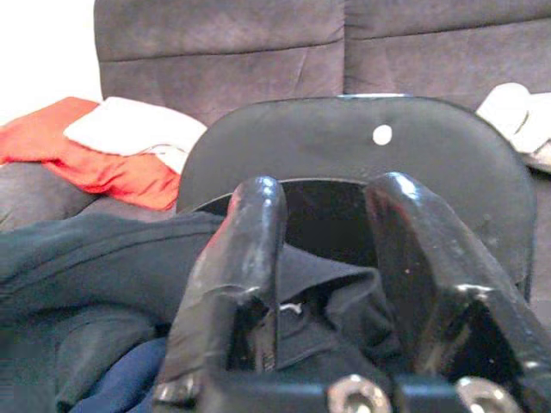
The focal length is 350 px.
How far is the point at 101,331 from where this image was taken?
0.497ft

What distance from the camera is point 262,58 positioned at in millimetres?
1110

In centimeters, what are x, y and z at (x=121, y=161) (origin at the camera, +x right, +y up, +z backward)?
(-42.0, 11.3, -94.2)

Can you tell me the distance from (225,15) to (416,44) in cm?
59.4

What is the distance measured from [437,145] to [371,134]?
0.07m

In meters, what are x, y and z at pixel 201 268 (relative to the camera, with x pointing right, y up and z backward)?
(-0.014, -0.012, -0.065)

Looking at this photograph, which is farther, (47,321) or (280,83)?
(280,83)

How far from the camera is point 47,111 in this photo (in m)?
1.09

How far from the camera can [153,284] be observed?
16.0 cm

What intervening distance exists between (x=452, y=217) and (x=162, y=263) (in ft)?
0.43

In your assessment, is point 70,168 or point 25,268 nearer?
point 25,268

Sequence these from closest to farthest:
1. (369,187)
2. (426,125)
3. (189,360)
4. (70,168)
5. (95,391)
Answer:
1. (189,360)
2. (369,187)
3. (95,391)
4. (426,125)
5. (70,168)

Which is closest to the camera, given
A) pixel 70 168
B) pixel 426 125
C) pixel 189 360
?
pixel 189 360

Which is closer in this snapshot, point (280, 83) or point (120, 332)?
point (120, 332)

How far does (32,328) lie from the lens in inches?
6.02

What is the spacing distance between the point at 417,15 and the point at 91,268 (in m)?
1.12

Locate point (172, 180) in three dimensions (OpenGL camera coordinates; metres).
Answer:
(-0.280, 0.061, -0.936)

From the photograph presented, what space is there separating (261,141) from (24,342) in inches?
13.36

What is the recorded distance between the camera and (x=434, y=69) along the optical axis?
995mm

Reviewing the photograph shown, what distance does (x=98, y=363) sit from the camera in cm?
14.4

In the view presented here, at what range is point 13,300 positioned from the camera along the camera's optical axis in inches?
5.79

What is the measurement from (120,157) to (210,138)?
569 millimetres

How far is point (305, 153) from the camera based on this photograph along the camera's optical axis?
420mm
